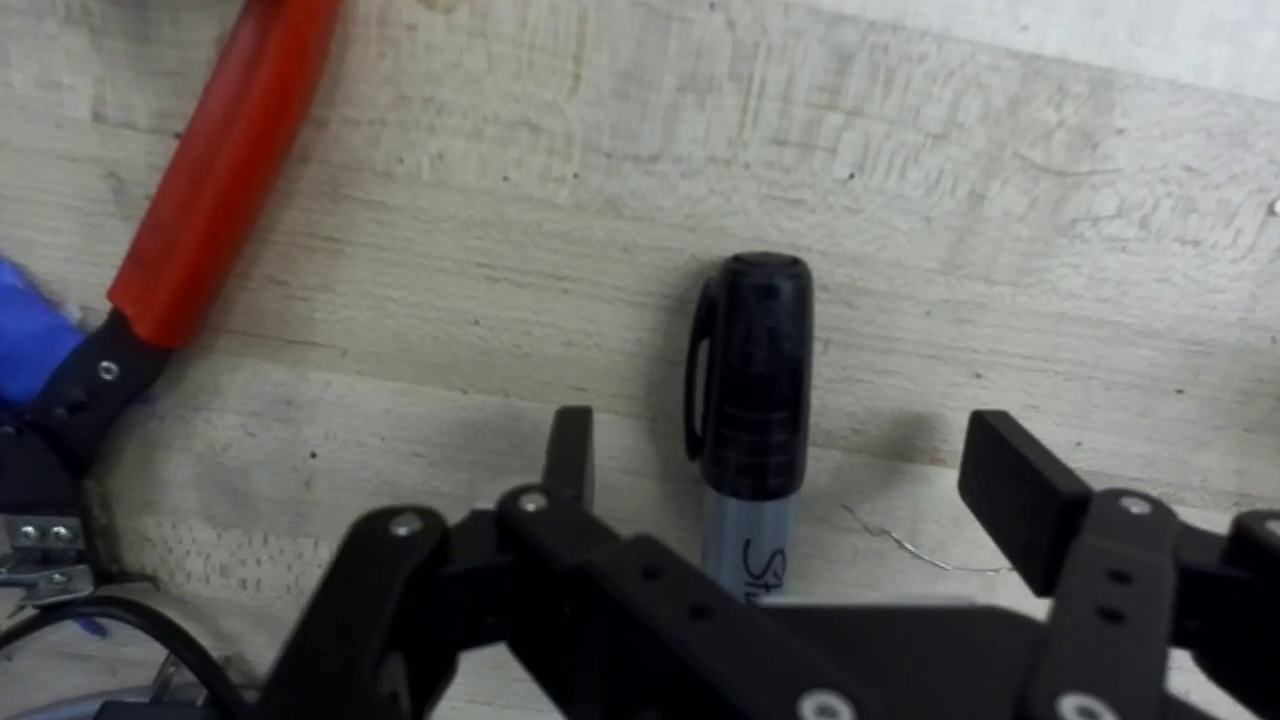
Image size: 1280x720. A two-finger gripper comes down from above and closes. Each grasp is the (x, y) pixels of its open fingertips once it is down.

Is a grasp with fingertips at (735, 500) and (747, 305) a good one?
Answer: No

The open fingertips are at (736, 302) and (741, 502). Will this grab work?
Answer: No

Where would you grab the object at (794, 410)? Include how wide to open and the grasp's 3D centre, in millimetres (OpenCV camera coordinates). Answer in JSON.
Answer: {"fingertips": [[634, 412], [848, 403]], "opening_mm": 48, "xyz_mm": [22, 11, 167]}

